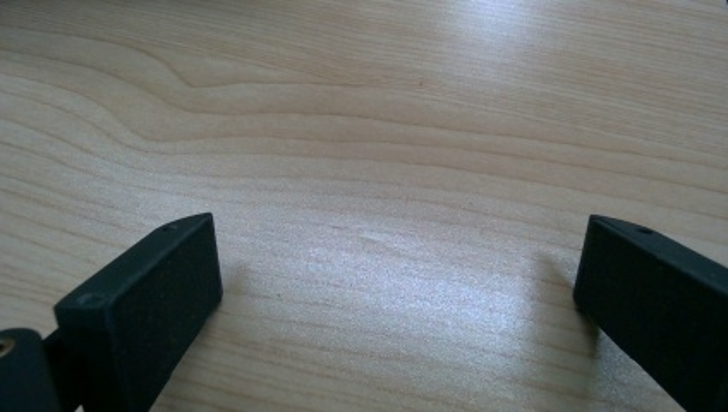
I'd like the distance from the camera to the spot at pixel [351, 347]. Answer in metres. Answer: About 0.119 metres
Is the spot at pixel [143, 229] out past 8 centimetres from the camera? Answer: Yes
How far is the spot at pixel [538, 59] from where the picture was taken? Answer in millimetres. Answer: About 179 millimetres
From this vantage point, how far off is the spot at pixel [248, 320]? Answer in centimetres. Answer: About 12.2 centimetres
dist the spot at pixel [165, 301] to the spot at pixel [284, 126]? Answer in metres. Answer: About 0.101 metres
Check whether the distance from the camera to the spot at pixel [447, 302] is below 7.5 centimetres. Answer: No
